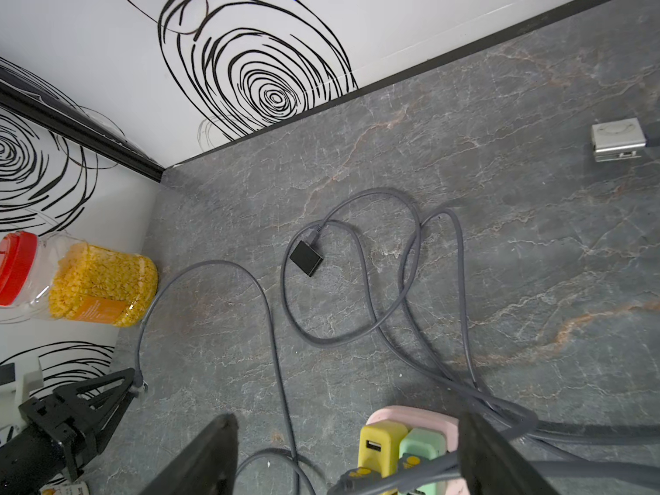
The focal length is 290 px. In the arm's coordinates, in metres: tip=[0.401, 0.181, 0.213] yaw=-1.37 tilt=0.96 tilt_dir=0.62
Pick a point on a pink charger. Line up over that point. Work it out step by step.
Pink charger: pixel (431, 423)
Going straight down, the gripper lands at: (463, 403)
Error right in the picture ~ -0.022 m
Error up in the picture ~ -0.014 m
Picture right, in the arm's axes = (cos(yaw), sin(yaw)) = (cos(-1.37), sin(-1.37)) = (0.199, -0.980)
Picture up, in the arm's axes = (-sin(yaw), cos(yaw)) = (0.980, 0.199)
Move = error right * picture right + error up * picture up = -0.022 * (0.199, -0.980) + (-0.014) * (0.980, 0.199) = (-0.018, 0.019) m
Target = tip + move = (0.401, 0.181) + (-0.018, 0.019) = (0.383, 0.200) m
Length of the move = sqrt((-0.018)**2 + 0.019**2) = 0.026 m
Lined up before the move (within 0.02 m)? 0.026 >= 0.02, so no
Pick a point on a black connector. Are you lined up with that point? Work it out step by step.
Black connector: pixel (305, 257)
Going straight down, the gripper lands at: (463, 403)
Error right in the picture ~ -0.170 m
Error up in the picture ~ 0.156 m
Picture right, in the arm's axes = (cos(yaw), sin(yaw)) = (cos(-1.37), sin(-1.37)) = (0.199, -0.980)
Picture up, in the arm's axes = (-sin(yaw), cos(yaw)) = (0.980, 0.199)
Move = error right * picture right + error up * picture up = -0.170 * (0.199, -0.980) + 0.156 * (0.980, 0.199) = (0.119, 0.198) m
Target = tip + move = (0.401, 0.181) + (0.119, 0.198) = (0.520, 0.379) m
Length of the move = sqrt(0.119**2 + 0.198**2) = 0.231 m
Lined up (within 0.02 m)? 0.231 >= 0.02, so no
